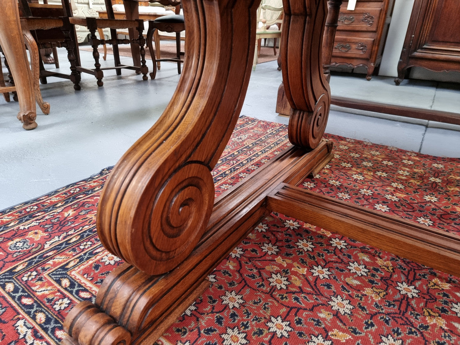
Query: What's the depth of the chair leg located at (x=72, y=55) in this frame?
Result: 8.4 ft
Query: Farther one, the spiral carved scroll located at (x=309, y=123) or the dining chair located at (x=166, y=27)?
Result: the dining chair
Query: Work out how far the spiral carved scroll located at (x=309, y=123) is from point (x=459, y=61).
Result: 5.4 ft
